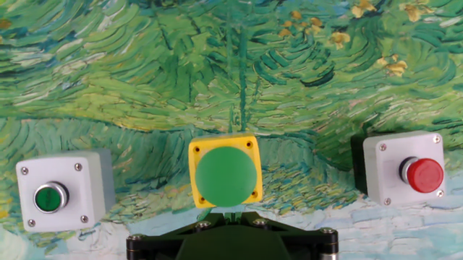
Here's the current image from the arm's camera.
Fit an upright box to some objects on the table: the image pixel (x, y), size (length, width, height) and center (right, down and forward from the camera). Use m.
- white red button box: [401, 168], [0.076, 0.075, 0.094], [0.184, 0.039, 0.361] m

